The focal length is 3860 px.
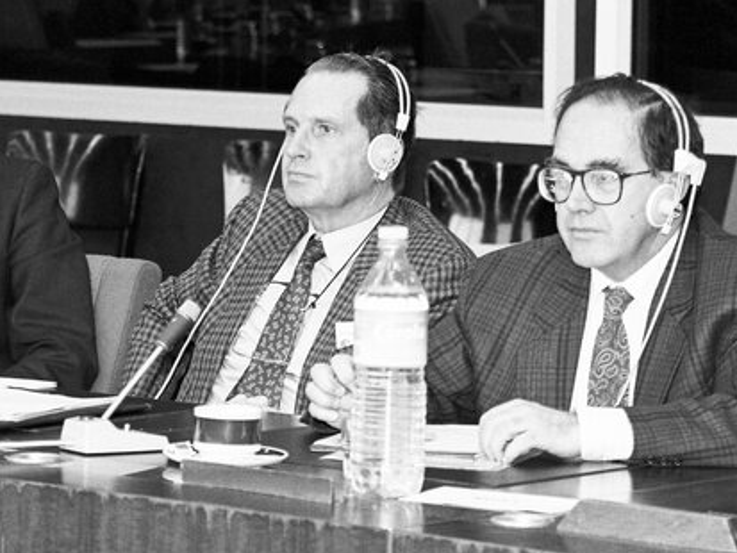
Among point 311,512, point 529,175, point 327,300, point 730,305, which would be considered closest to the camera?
point 311,512

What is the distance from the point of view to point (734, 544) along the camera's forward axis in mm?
3548

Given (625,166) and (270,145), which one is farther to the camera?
(270,145)

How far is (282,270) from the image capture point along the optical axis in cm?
613

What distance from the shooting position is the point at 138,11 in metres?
10.4

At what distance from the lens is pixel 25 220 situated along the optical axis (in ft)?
20.6

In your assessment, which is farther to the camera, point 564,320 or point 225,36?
point 225,36

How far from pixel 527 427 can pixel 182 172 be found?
5.97 metres

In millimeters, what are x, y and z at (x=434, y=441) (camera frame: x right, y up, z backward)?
(79, -199, -4659)

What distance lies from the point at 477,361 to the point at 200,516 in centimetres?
140

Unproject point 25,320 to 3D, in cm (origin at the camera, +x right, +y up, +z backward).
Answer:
(-55, -7, -615)

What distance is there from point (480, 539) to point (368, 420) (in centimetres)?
48

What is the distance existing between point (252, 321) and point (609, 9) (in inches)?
137

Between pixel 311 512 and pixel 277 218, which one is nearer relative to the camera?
pixel 311 512

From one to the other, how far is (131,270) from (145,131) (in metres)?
4.11

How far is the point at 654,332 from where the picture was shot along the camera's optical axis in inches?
195

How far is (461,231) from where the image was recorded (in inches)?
354

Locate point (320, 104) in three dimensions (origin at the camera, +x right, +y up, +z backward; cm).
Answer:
(-8, 27, -607)

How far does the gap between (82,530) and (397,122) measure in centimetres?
220

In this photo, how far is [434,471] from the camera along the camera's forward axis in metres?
4.31

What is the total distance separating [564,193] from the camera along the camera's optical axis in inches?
197

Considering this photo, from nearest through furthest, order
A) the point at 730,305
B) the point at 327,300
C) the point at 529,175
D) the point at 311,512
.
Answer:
1. the point at 311,512
2. the point at 730,305
3. the point at 327,300
4. the point at 529,175

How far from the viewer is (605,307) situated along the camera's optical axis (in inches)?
199
